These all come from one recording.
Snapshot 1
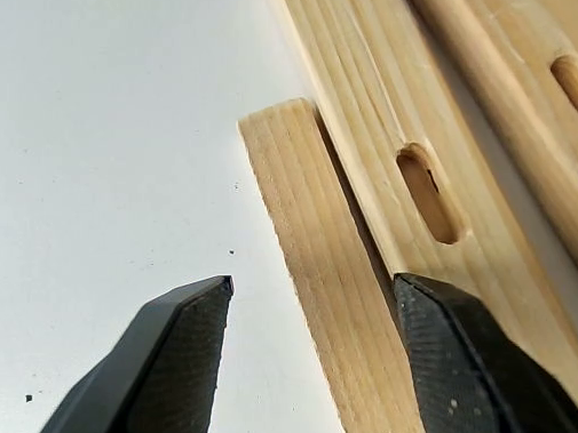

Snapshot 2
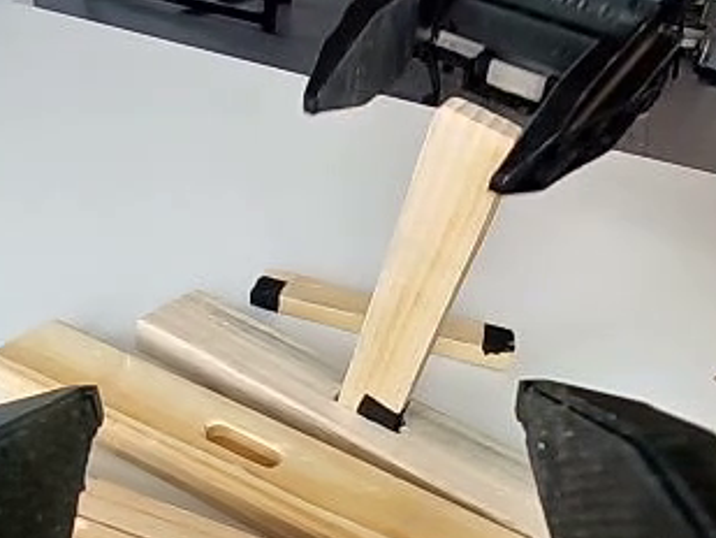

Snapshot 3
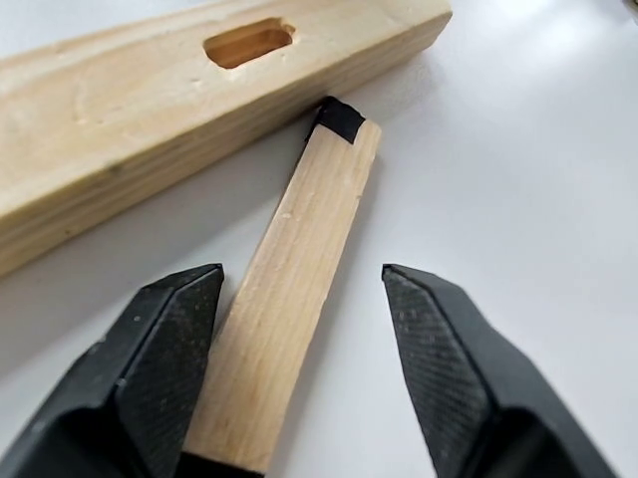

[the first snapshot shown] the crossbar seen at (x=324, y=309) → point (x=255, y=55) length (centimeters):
10.7
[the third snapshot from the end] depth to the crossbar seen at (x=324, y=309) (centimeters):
10.6
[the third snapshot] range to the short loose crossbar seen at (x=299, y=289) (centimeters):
9.8
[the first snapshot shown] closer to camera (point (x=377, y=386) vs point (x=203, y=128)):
point (x=377, y=386)
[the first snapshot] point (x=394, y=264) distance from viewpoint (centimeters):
10.0
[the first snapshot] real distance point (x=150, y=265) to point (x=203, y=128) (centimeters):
5.6
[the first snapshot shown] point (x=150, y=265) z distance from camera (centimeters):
12.5
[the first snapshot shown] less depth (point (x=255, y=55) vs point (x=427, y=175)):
point (x=427, y=175)
